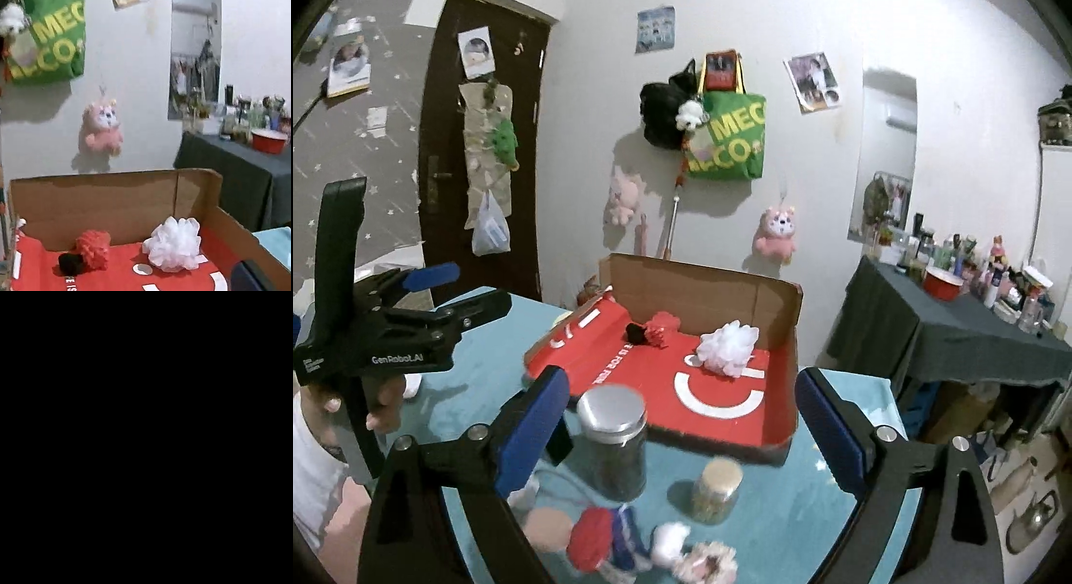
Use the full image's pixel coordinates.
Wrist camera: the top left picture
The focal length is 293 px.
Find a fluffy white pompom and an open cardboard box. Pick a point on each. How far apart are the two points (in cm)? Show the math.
Fluffy white pompom: pixel (174, 244), depth ~ 43.4 cm
Open cardboard box: pixel (252, 243), depth ~ 40.4 cm
Offset across the image ~ 11.9 cm
Depth offset = 43.4 - 40.4 = 3.0 cm
Total distance = sqrt(offset across the image**2 + depth offset**2) = sqrt(11.9**2 + 3.0**2) = 12.3 cm
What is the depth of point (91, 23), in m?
1.196
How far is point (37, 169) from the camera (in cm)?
137.4
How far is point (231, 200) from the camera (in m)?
1.069
